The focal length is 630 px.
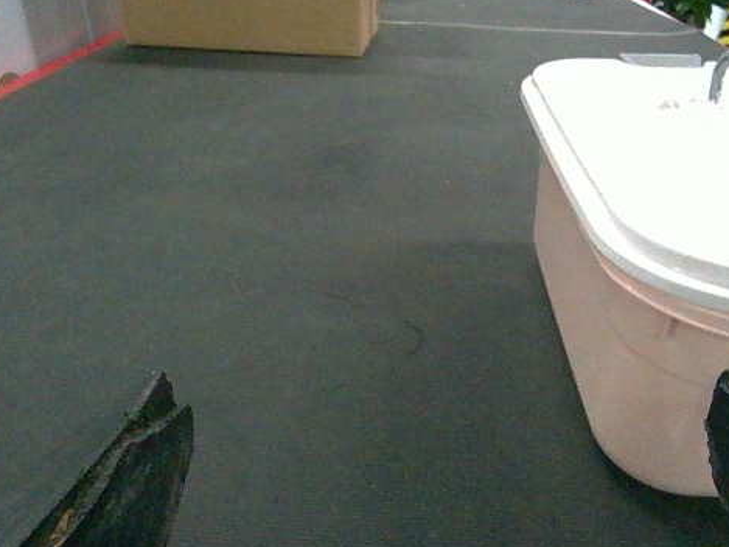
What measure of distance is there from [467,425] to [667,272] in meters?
0.175

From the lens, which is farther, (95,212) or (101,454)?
(95,212)

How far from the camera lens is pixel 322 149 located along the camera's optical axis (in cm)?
76.3

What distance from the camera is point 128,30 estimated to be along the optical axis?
3.789 ft

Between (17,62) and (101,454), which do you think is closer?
(101,454)

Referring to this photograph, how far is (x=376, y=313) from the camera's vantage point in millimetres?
475

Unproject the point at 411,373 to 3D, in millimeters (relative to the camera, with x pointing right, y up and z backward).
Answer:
(31, -66, -418)

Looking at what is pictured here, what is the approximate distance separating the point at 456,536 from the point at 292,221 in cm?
35.9

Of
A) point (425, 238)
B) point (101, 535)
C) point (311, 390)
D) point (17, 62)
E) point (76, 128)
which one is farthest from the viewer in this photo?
point (17, 62)

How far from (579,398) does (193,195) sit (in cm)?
43.5

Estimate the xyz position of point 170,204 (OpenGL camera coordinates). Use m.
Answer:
(-0.194, 0.070, -0.634)

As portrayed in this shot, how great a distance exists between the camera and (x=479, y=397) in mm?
399

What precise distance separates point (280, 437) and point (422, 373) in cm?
10.2

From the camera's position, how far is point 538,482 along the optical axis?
0.343 meters

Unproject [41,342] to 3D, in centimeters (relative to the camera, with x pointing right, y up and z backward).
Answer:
(-22.5, -4.8, -44.7)

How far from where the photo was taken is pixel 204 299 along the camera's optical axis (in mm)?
491

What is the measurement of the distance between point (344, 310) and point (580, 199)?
0.224 metres

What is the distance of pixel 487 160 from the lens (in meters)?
0.739

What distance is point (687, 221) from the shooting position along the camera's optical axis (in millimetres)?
260

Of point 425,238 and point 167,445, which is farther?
point 425,238

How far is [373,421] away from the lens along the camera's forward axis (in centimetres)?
38.2

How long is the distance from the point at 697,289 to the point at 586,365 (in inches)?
5.39

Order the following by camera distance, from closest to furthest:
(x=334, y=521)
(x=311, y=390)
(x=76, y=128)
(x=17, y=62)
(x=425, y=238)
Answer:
(x=334, y=521) < (x=311, y=390) < (x=425, y=238) < (x=76, y=128) < (x=17, y=62)
